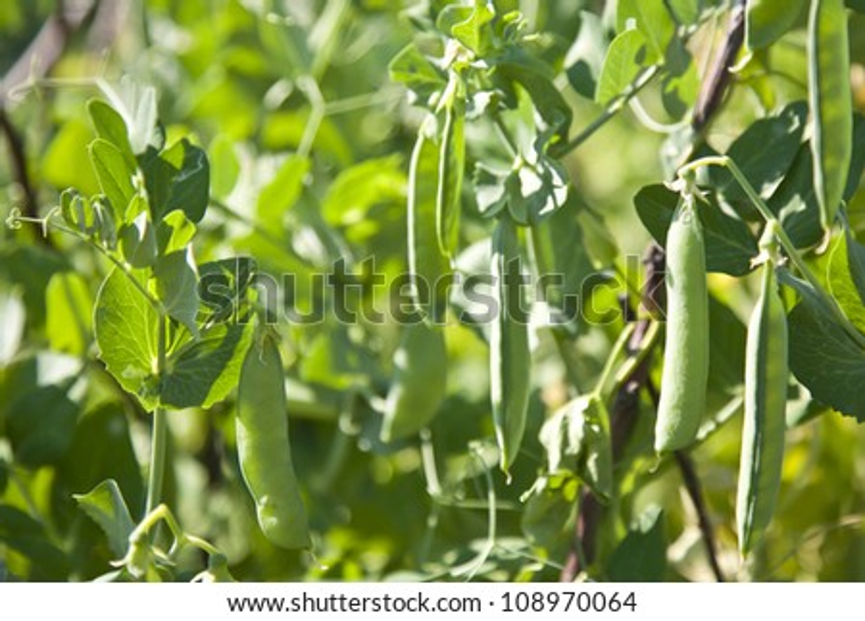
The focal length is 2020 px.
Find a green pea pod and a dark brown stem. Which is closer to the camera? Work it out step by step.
Green pea pod: pixel (764, 414), depth ≈ 55.8 cm
Dark brown stem: pixel (617, 422), depth ≈ 66.9 cm
Comparison: 55.8 < 66.9
Closer to the camera: green pea pod
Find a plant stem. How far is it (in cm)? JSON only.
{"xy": [158, 429], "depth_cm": 60.9}
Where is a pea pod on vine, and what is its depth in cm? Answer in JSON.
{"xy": [685, 331], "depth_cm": 56.7}
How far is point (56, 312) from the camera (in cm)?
75.2
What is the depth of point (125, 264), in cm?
59.8
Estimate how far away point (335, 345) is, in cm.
76.9
